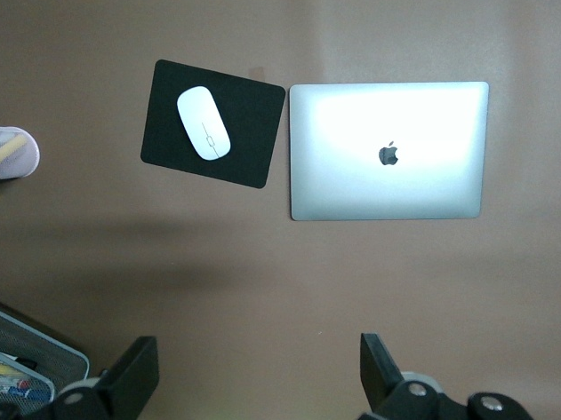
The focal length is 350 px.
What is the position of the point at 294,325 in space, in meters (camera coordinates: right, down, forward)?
(0.025, 0.199, 0.590)

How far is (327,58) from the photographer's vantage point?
52.3 cm

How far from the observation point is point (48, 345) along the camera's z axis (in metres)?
0.581

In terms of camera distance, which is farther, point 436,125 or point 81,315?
point 81,315

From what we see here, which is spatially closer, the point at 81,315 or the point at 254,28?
the point at 254,28

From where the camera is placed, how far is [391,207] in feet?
1.808

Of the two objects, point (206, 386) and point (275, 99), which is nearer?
point (275, 99)

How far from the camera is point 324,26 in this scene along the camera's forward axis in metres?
0.516

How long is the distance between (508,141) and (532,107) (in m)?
0.060

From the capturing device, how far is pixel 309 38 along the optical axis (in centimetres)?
52.0

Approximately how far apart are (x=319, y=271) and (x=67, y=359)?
0.456 m

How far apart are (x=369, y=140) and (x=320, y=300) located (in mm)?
275

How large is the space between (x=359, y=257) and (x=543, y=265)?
30.6 centimetres

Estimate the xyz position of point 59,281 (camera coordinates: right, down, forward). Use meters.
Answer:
(-0.381, 0.124, 0.589)

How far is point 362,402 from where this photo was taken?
1.994ft

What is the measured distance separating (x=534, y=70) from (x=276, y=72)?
39.1cm

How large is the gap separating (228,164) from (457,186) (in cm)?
36.5

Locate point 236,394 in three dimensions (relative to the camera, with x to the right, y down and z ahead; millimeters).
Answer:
(-80, 331, 612)

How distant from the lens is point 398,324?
1.918 feet

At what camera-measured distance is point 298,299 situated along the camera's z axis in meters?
0.583

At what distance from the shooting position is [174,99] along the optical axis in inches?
21.14
